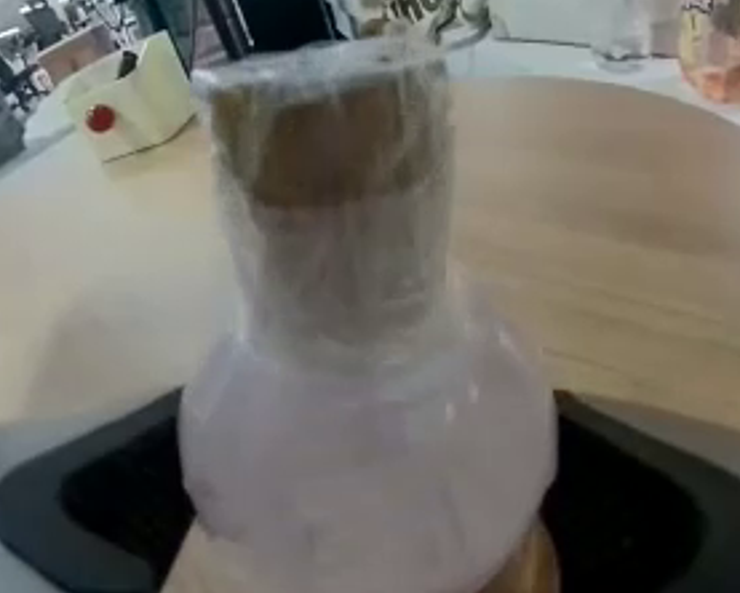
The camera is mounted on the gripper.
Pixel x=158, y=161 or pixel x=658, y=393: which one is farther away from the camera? pixel x=158, y=161
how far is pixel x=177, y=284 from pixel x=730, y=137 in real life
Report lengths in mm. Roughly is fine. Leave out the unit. 306
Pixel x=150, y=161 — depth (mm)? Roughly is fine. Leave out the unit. 364
